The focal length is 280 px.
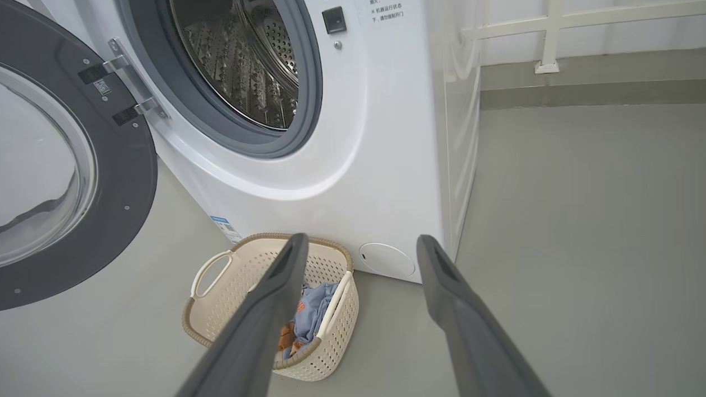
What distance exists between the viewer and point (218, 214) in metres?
0.652

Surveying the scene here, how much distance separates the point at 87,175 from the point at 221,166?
0.649 feet

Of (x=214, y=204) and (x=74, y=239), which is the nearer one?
(x=74, y=239)

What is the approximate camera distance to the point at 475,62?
490 mm

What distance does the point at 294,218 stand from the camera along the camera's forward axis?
20.34 inches

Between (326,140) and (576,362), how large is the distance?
45.5cm

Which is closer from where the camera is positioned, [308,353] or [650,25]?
[308,353]

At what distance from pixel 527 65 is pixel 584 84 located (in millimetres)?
211

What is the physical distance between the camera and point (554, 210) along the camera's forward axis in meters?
0.565

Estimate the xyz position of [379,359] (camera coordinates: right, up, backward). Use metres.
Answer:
(0.043, -0.256, -0.440)

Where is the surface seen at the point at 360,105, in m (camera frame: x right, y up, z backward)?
(0.010, 0.104, -0.311)

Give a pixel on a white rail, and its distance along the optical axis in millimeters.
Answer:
(550, 36), 797 millimeters

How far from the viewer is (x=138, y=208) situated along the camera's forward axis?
1.613 ft

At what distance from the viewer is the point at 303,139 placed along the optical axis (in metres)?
0.395

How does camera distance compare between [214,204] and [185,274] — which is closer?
[214,204]

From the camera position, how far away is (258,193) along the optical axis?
20.21 inches

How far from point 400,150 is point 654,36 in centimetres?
107.9

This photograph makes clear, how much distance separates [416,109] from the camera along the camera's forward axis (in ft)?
0.915
